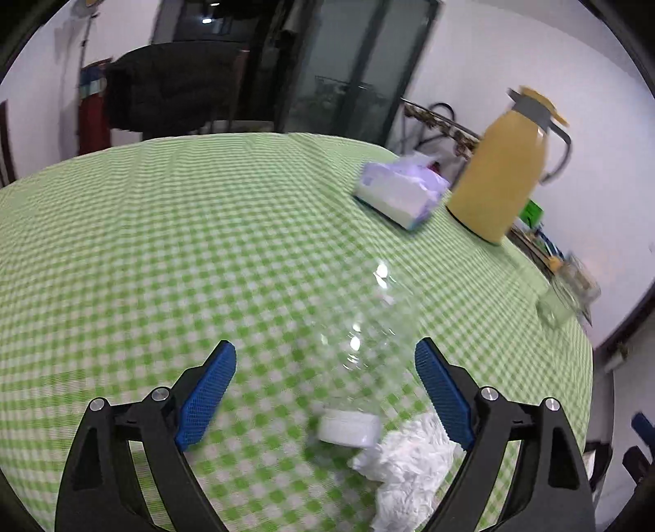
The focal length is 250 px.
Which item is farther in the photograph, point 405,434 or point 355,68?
point 355,68

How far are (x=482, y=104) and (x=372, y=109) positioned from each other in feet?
3.76

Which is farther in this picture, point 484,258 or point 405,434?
point 484,258

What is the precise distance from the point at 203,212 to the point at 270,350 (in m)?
0.16

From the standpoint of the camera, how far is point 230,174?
300mm

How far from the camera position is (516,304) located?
277 millimetres

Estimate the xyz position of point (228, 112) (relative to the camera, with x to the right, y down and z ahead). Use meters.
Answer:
(-0.349, -0.594, 0.729)

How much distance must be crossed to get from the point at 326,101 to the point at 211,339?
7.305 feet

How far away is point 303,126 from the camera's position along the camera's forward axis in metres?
1.88

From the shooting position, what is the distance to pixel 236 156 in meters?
0.35

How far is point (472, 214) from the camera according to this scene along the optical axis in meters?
0.39

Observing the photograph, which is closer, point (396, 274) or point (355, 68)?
point (396, 274)

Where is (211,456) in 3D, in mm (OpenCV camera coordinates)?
(-58, 93, 96)

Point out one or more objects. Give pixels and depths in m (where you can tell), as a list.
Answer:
- soft purple-and-white tissue pack (397, 192): 0.297 m
- white cap (348, 427): 0.110 m
- green-and-white checked cloth (171, 229): 0.202 m
- blurred clear drinking glass (563, 296)
- crumpled white paper tissue (405, 466): 0.103 m

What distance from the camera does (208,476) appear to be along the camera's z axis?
87 mm

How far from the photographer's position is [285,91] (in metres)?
1.54

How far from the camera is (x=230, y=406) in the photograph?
11.9 cm

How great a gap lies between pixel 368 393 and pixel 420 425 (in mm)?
40
